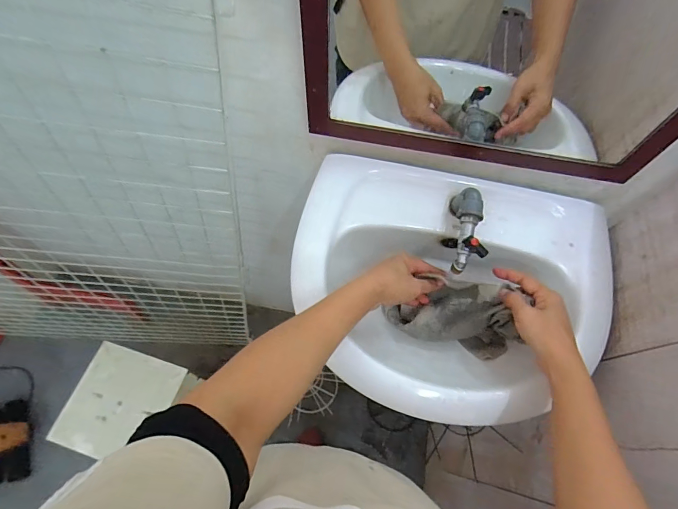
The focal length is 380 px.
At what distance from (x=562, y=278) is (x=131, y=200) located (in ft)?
2.07

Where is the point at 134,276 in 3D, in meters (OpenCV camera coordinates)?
(-0.471, 0.050, 0.864)

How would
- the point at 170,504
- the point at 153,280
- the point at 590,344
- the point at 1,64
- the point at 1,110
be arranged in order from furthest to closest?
the point at 153,280 > the point at 590,344 > the point at 1,110 > the point at 1,64 > the point at 170,504

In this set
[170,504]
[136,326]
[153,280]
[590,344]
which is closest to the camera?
[170,504]

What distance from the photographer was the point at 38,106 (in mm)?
412

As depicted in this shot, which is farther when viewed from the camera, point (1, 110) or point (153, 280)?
point (153, 280)

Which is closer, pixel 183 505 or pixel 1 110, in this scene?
pixel 183 505

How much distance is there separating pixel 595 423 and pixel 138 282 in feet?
2.94

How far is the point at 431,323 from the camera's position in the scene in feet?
1.79

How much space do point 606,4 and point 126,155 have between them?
822 millimetres

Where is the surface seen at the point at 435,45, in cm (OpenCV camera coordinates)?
(20.5, -44.4, 79.9)

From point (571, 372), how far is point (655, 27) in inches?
20.72

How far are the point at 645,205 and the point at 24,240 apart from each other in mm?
1050

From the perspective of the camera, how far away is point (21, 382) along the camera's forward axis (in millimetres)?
1450

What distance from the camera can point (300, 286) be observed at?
518 millimetres

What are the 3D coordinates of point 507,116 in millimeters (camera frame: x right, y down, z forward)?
(288, -235, 640)

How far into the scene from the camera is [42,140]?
17.96 inches

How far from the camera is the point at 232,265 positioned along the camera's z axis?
2.546ft

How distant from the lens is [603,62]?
0.65m

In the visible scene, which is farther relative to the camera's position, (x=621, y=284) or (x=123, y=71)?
(x=621, y=284)

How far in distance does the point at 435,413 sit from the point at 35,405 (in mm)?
1714

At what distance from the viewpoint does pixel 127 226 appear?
2.089ft

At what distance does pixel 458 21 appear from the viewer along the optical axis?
30.78 inches
